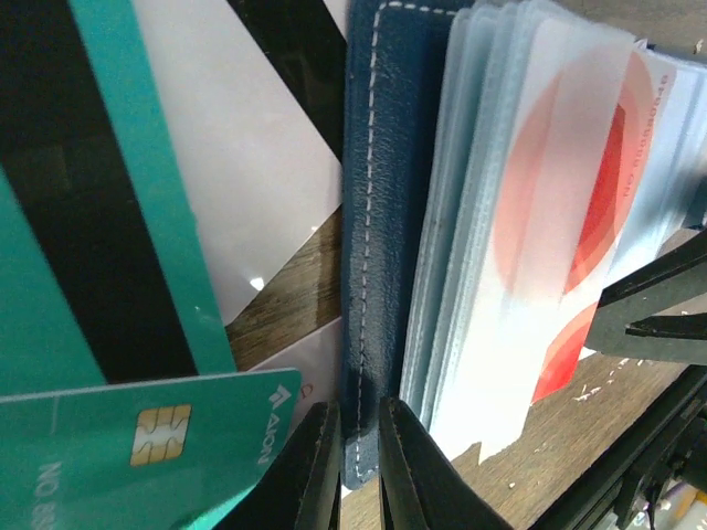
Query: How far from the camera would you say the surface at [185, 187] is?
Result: The range from the camera to the surface at [185, 187] is 62 mm.
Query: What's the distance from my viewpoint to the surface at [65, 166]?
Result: From the viewpoint of this photo, the surface at [65, 166] is 52 mm away.
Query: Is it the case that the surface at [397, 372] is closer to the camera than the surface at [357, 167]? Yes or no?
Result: No.
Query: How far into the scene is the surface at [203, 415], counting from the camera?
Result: Along the camera's viewing axis, the surface at [203, 415] is 76 mm out.
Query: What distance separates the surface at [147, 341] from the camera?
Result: From the look of it, the surface at [147, 341] is 65 mm from the camera.
